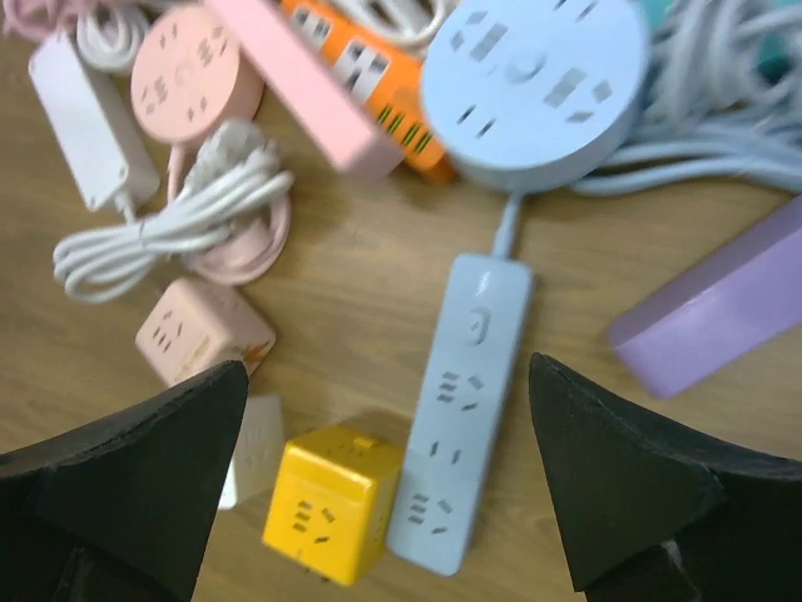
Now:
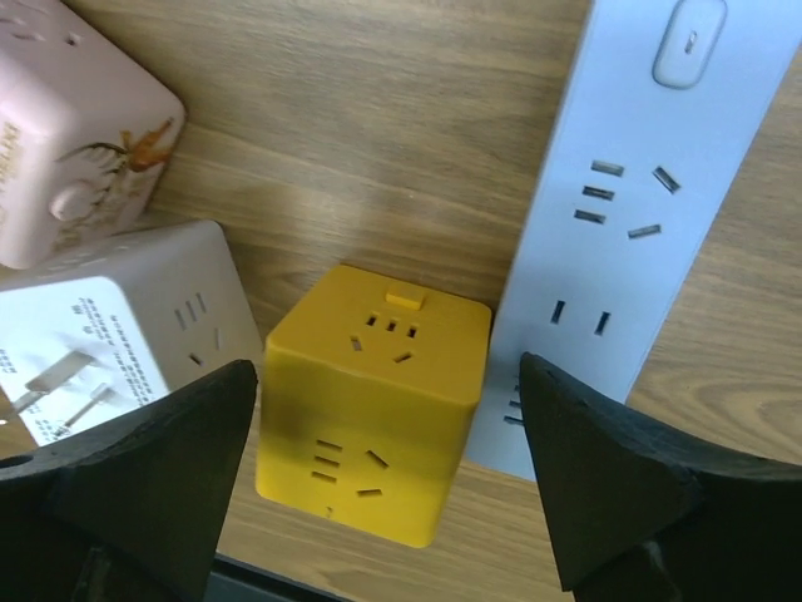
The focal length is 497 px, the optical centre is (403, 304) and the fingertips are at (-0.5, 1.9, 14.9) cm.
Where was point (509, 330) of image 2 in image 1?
[412, 459]
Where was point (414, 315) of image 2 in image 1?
[365, 449]
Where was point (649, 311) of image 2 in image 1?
[477, 450]
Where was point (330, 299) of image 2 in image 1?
[324, 434]
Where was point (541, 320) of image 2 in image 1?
[427, 454]
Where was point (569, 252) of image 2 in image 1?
[437, 416]
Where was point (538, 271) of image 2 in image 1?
[424, 426]
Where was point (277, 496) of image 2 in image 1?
[272, 541]
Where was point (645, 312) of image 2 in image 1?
[475, 451]
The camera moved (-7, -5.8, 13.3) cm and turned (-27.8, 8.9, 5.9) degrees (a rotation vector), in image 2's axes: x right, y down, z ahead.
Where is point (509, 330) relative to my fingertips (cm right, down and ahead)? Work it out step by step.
Match in image 1: (412, 459)
Lens distortion: small
With the camera's turn undone = (412, 459) rotated by (27.8, -8.9, -5.9) degrees = (337, 215)
Shift in x = 337 - 509 = -172 px
Pixels from centre = 337 - 403 = -66 px
Depth = (focal length · move right - pixels from centre · move ahead) / shift = (497 · (-7) - (-66) · 13.3) / (-172) = (-3479 - (-877.8)) / (-172) = -2601.2 / (-172) = 15.1 cm
Right of the camera = (x - centre x) · depth / focal length = (509 - 403) · 15.1 / 497 = 3.2 cm
Down from the camera = (y - centre y) · depth / focal length = (330 - 304) · 15.1 / 497 = 0.8 cm
From the fingertips = (right, down, depth) - fingertips = (3.2, 0.8, 15.1) - (-0.5, 1.9, 14.9) = (3.7, -1.1, 0.2) cm
Between the fingers? maybe
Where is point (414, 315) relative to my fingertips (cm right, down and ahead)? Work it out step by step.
Match in image 1: (365, 449)
Lens distortion: small
With the camera's turn undone = (365, 449) rotated by (27.8, -8.9, -5.9) degrees = (289, 210)
Shift in x = 289 - 414 = -125 px
Pixels from centre = 289 - 403 = -114 px
Depth = (focal length · move right - pixels from centre · move ahead) / shift = (497 · (-7) - (-114) · 13.3) / (-125) = (-3479 - (-1516.2)) / (-125) = -1962.8 / (-125) = 15.7 cm
Right of the camera = (x - centre x) · depth / focal length = (414 - 403) · 15.7 / 497 = 0.3 cm
Down from the camera = (y - centre y) · depth / focal length = (315 - 304) · 15.7 / 497 = 0.3 cm
From the fingertips = (right, down, depth) - fingertips = (0.3, 0.3, 15.7) - (-0.5, 1.9, 14.9) = (0.8, -1.6, 0.8) cm
Between the fingers? no
